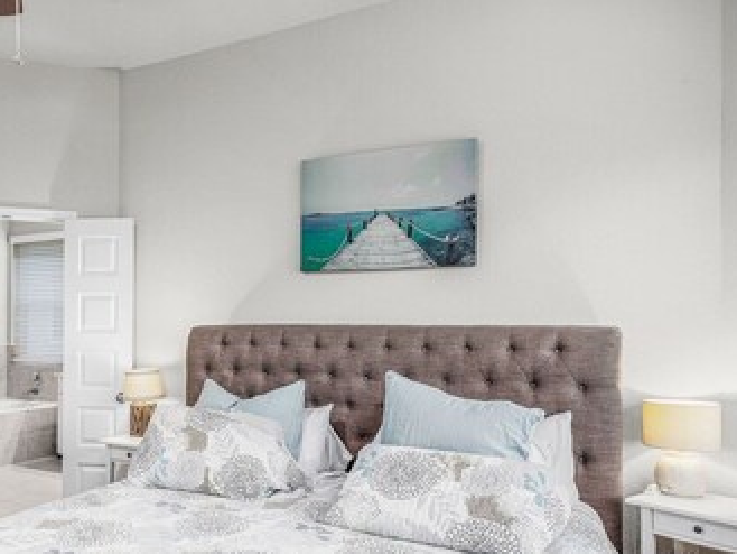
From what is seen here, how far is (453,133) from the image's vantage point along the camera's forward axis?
3388 millimetres

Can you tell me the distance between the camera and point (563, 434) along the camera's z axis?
2.79 m

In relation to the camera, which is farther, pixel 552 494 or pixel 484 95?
pixel 484 95

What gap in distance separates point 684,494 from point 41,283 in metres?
6.02

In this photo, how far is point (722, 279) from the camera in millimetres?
2947

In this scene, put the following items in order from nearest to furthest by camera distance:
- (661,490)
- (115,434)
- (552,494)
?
(552,494) < (661,490) < (115,434)

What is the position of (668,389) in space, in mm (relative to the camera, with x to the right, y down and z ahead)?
(1209, 478, 2971)

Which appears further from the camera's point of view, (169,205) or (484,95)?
(169,205)

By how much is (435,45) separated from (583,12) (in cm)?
65

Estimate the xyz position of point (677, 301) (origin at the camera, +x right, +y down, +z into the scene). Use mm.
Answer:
(1237, 117, 2994)

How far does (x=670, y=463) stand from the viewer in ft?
9.08

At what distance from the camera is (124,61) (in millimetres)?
4129

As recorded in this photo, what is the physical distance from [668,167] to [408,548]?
1.97m

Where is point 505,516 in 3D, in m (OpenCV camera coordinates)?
(0.40, 0.73, 2.04)

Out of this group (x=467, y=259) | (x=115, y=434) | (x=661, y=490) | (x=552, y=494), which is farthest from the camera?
(x=115, y=434)

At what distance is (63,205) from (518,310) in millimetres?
2893

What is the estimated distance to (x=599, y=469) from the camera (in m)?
2.87

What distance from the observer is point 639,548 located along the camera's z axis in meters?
2.87

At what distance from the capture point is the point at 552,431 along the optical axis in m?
2.75

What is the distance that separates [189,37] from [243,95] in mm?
453

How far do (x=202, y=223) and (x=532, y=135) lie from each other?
1895mm

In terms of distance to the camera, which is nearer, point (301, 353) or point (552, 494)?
point (552, 494)

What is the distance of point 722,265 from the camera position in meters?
2.95
